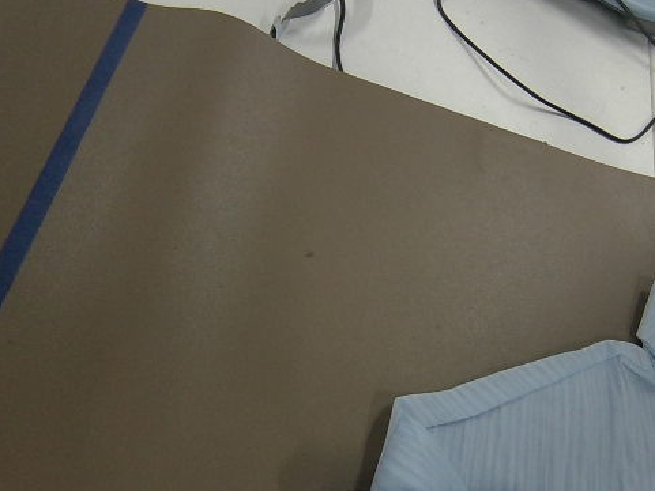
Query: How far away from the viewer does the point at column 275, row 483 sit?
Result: ~10.0 inches
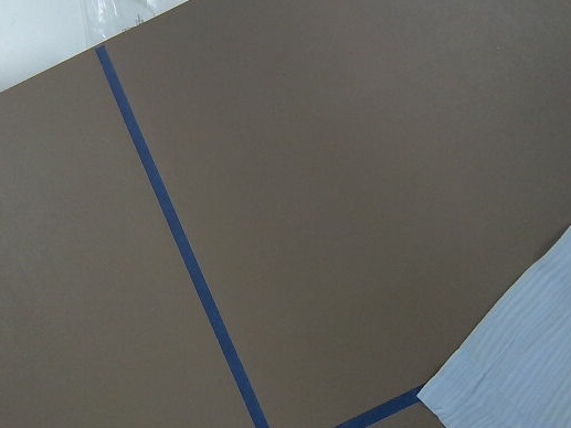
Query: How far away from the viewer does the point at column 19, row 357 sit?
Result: ~16.6 inches
